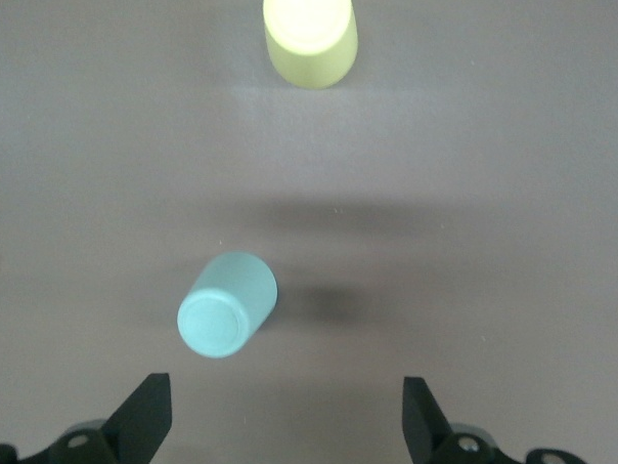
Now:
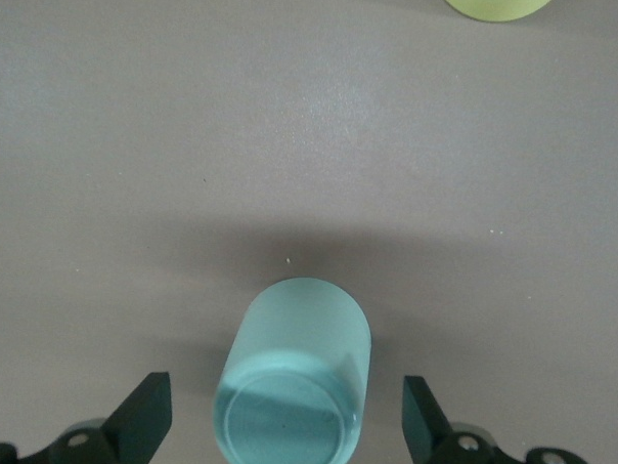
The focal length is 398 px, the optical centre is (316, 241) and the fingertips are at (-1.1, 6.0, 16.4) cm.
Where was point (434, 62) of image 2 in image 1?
[285, 115]
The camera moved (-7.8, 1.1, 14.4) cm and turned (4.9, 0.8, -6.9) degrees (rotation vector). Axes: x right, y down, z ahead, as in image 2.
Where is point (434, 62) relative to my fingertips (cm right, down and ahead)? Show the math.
Same point in image 1: (285, 115)
Lens distortion: small
Corrected for the turn = (285, 115) rotated by (-4.9, -0.8, 6.9) degrees = (293, 148)
Parallax in x = 293 - 434 = -141 px
Pixels from centre = 293 - 316 = -23 px
Depth = (focal length * move right - pixels from centre * move ahead) / parallax = (398 * (-7.8) - (-23) * 14.4) / (-141) = (-3104.4 - (-331.2)) / (-141) = -2773.2 / (-141) = 19.7 cm
Right of the camera = (x - centre x) * depth / focal length = (434 - 316) * 19.7 / 398 = 5.8 cm
Down from the camera = (y - centre y) * depth / focal length = (62 - 241) * 19.7 / 398 = -8.9 cm
Offset = (right, down, depth) - fingertips = (5.8, -8.9, 19.7) - (-1.1, 6.0, 16.4) = (6.9, -14.9, 3.3) cm
Between the fingers? no
